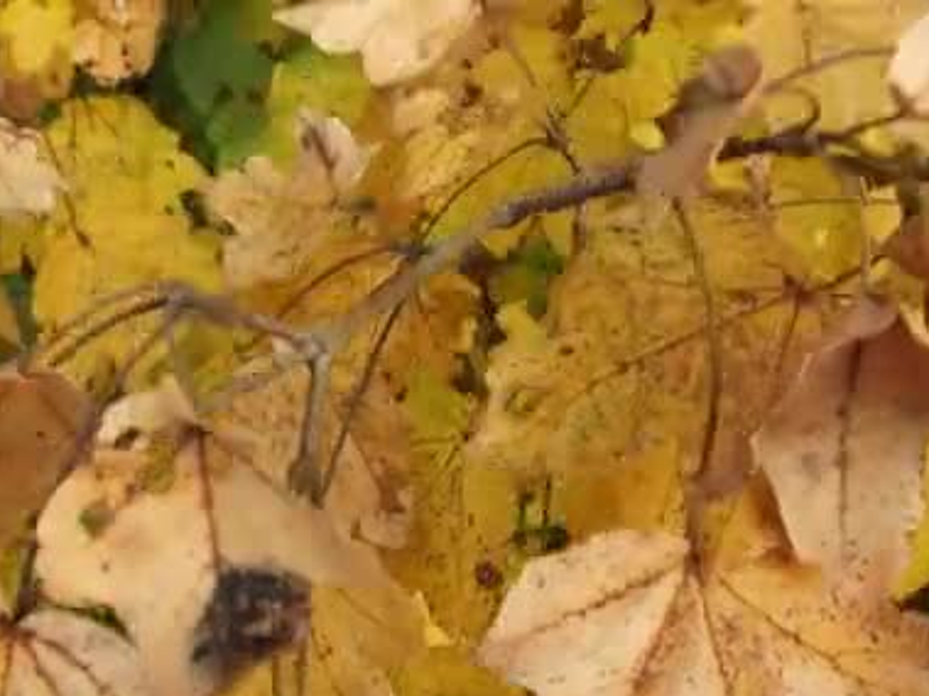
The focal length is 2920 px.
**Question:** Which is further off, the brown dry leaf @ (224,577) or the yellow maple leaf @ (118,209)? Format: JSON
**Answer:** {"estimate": "yellow maple leaf"}

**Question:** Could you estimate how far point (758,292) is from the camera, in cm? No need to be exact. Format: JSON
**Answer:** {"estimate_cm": 49}

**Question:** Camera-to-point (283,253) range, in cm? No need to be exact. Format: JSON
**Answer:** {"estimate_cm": 54}

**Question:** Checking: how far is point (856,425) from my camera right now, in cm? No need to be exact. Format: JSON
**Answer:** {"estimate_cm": 44}

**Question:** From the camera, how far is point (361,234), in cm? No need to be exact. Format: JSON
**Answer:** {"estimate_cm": 55}

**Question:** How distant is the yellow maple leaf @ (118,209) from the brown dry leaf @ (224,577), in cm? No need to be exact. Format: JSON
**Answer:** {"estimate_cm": 34}

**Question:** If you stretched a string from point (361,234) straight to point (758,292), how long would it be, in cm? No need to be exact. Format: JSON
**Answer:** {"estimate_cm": 9}

